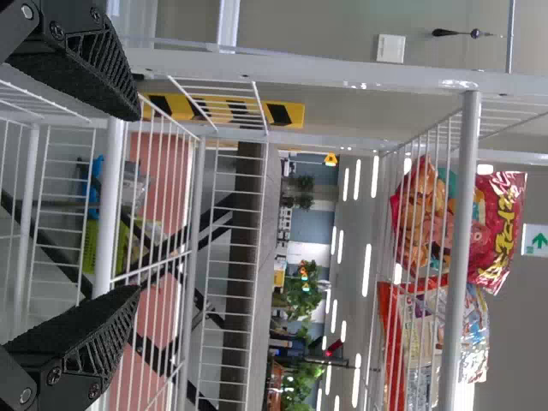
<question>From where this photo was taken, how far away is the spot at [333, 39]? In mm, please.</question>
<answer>1499 millimetres</answer>
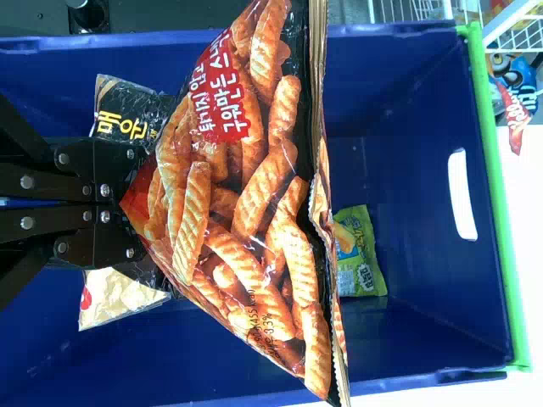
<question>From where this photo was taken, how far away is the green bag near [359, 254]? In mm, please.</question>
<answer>291 millimetres</answer>
